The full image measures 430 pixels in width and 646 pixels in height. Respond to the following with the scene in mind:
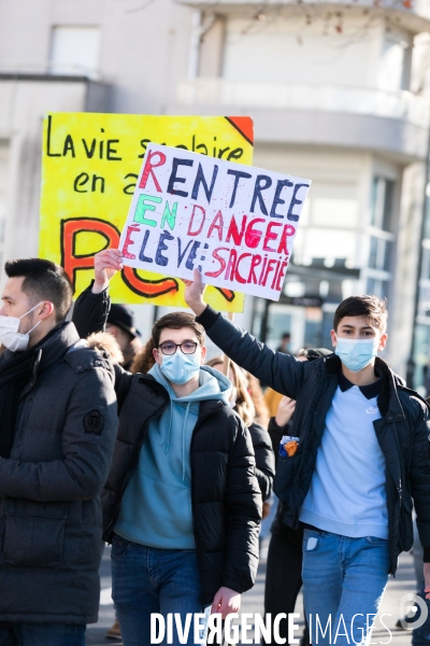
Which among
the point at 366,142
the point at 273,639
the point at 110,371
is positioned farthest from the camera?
the point at 366,142

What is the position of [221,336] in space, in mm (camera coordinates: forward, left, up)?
(4777, -31, -59)

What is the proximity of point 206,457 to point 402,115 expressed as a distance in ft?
66.8

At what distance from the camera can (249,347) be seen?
487cm

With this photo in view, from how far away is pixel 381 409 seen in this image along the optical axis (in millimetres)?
4891

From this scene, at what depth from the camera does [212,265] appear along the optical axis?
5.22 m

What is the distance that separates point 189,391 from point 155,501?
0.50 m

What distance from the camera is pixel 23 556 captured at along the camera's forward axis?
3691 mm

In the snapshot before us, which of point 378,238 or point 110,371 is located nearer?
point 110,371

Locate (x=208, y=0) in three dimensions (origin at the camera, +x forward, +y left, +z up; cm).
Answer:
(2303, 15, 681)

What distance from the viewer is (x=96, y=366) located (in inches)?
155

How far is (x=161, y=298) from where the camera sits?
6465mm

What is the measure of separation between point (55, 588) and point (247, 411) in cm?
244

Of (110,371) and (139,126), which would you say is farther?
(139,126)

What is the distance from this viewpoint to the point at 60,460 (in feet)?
12.3

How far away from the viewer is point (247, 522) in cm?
445

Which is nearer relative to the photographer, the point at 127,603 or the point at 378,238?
the point at 127,603

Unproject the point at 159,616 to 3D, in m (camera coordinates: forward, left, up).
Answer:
(4.39, 0.22, -1.18)

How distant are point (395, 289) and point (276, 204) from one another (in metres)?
20.2

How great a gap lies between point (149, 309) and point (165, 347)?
20.2m

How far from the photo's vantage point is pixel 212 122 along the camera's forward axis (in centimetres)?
667

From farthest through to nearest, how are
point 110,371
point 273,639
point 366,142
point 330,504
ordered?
point 366,142
point 273,639
point 330,504
point 110,371

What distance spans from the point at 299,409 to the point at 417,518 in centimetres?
73
